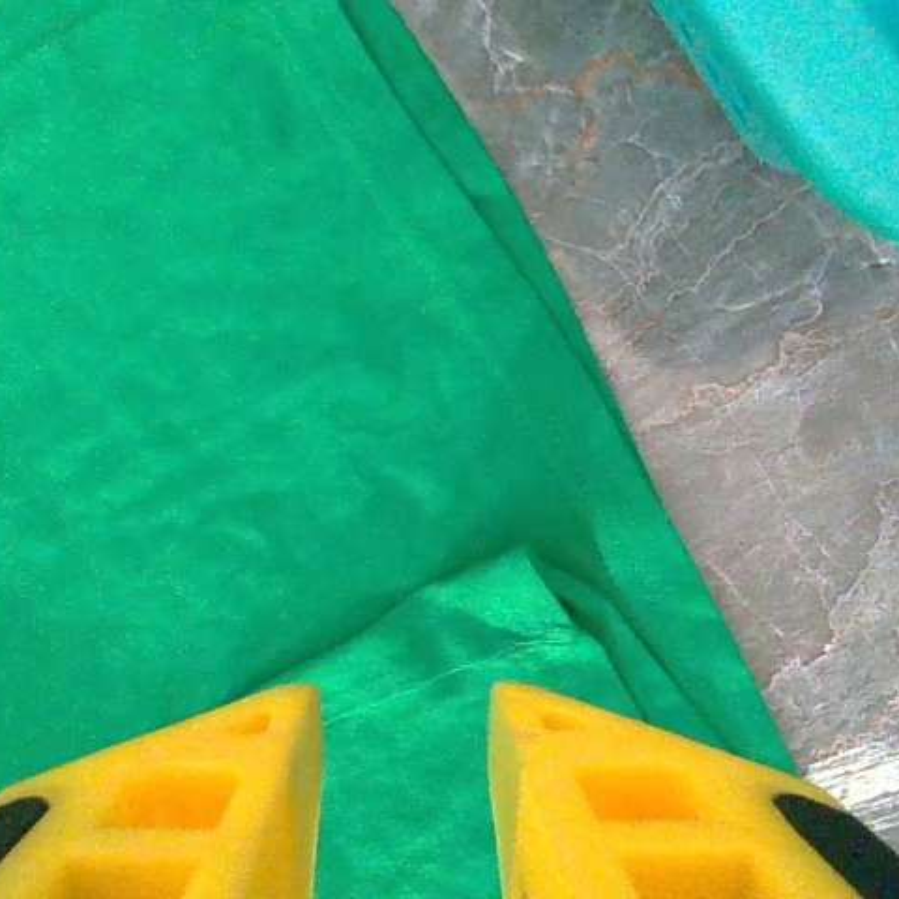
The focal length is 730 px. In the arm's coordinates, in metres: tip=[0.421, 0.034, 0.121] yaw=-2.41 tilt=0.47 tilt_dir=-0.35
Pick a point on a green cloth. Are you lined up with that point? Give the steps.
Green cloth: at (205, 397)
Going straight down, the gripper lands at: (494, 564)
Error right in the picture ≈ -0.081 m
Error up in the picture ≈ 0.043 m
Picture right, in the arm's axes = (cos(yaw), sin(yaw)) = (cos(-2.41), sin(-2.41)) = (-0.744, -0.668)
Picture up, in the arm's axes = (-sin(yaw), cos(yaw)) = (0.668, -0.744)
Move = error right × picture right + error up × picture up = -0.081 × (-0.744, -0.668) + 0.043 × (0.668, -0.744) = (0.089, 0.022) m
Target = tip + move = (0.421, 0.034) + (0.089, 0.022) = (0.510, 0.056) m
Distance to move = √(0.089² + 0.022²) = 0.092 m
Lined up (within 0.02 m)? 0.092 ≥ 0.02, so no
